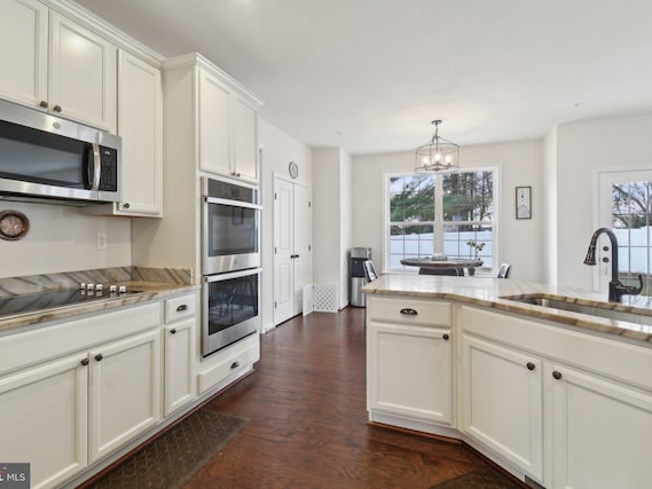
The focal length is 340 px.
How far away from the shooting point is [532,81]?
337cm

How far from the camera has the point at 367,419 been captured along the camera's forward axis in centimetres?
229

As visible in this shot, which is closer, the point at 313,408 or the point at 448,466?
the point at 448,466

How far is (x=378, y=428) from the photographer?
2.19 m

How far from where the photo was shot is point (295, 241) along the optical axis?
514cm

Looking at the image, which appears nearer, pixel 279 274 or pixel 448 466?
pixel 448 466

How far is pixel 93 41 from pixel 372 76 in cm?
221

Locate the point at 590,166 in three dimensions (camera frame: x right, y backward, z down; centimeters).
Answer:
(342, -453, -101)

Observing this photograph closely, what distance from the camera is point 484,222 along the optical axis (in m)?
5.73

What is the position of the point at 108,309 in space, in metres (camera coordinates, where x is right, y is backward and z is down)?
(-1.11, -1.71, 0.33)

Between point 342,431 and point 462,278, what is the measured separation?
1370 millimetres

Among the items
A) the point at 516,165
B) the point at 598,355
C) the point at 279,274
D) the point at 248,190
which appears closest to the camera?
the point at 598,355

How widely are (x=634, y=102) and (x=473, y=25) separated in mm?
2827

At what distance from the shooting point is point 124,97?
2.15 metres

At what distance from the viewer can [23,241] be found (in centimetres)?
191

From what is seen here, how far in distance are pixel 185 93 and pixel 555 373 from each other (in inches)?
106

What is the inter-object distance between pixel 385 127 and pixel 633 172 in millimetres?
3119

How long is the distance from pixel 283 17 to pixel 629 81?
3.42 m

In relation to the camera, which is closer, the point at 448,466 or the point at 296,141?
the point at 448,466

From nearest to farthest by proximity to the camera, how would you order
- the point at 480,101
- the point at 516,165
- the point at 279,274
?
the point at 480,101, the point at 279,274, the point at 516,165

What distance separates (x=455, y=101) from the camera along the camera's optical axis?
12.5 ft

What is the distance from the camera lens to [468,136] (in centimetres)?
517

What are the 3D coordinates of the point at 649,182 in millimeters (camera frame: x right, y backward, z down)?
(3993, -4352, -766)
